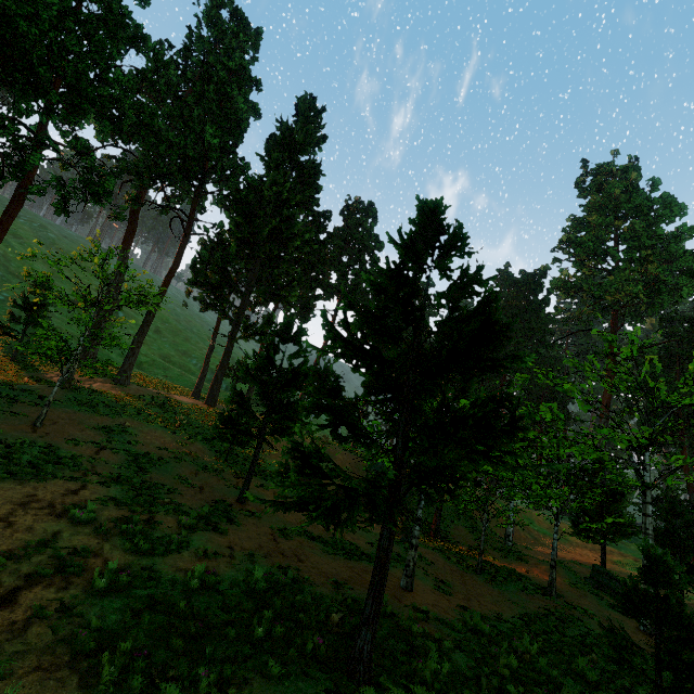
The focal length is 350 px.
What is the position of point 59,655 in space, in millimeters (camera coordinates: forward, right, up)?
(4836, -4012, -4299)

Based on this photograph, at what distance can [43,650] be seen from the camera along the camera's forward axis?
487 cm

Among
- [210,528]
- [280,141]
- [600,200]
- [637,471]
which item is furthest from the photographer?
[600,200]

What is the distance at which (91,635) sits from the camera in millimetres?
5172

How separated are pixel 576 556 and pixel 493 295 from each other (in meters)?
37.5

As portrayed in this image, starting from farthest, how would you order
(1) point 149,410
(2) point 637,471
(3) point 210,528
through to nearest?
(1) point 149,410, (2) point 637,471, (3) point 210,528

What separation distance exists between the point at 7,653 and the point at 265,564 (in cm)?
561

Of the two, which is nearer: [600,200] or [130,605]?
[130,605]

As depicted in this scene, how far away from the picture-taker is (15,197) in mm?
19734

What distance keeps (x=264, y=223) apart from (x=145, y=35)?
16.3 metres

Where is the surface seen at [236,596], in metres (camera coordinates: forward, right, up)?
(7.25, -2.30, -5.22)

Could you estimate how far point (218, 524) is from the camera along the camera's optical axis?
470 inches

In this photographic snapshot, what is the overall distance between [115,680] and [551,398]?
61.0m

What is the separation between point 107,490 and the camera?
12078 mm

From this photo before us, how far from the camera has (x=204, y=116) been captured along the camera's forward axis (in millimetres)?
28281

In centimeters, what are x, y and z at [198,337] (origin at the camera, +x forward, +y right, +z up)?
(6297, -2686, 167)

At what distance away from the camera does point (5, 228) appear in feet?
64.5

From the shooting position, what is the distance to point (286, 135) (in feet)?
108

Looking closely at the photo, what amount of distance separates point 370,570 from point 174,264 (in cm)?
2660

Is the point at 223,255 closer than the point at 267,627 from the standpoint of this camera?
No

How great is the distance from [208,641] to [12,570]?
13.4 ft

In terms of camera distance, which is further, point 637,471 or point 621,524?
point 621,524

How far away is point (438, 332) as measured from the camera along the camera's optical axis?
22.4 ft
